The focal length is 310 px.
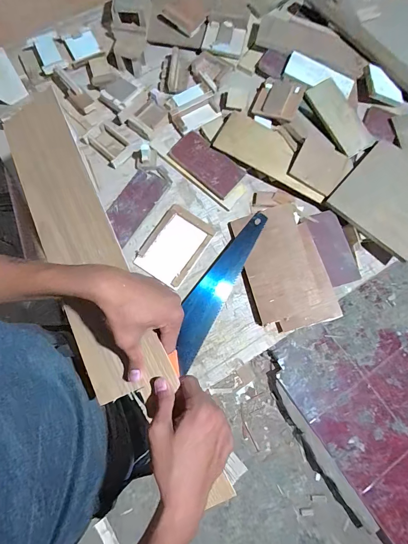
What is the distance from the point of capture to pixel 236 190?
31.72 inches

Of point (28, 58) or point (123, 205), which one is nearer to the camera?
point (123, 205)

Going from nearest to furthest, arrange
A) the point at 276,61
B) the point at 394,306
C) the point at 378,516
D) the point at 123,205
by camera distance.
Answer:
the point at 123,205, the point at 276,61, the point at 378,516, the point at 394,306

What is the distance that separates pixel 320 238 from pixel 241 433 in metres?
0.964

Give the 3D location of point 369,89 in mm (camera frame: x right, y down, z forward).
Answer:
(459, -508, 855)

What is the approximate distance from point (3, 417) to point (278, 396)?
1212mm

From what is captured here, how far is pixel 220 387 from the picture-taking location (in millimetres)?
1365

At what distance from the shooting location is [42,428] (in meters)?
0.305

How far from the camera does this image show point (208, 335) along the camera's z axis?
2.407 feet

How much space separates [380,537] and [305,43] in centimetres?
172.2

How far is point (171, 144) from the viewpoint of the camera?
0.875 meters

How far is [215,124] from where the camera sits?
2.779ft

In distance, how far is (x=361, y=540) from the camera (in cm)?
120.1

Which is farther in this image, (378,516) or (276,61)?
(378,516)

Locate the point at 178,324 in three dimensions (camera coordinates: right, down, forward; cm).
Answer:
(-3.0, 6.1, 36.2)

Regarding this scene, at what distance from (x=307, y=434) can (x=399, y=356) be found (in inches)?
20.30

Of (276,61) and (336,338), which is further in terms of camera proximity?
(336,338)

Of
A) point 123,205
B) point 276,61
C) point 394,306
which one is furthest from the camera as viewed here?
point 394,306

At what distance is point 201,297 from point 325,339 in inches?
31.94

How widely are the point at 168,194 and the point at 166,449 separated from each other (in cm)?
63.0

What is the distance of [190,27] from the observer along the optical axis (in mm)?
895

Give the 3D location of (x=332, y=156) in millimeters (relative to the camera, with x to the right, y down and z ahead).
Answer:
(329, -295, 790)

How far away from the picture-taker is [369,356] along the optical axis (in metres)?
1.303
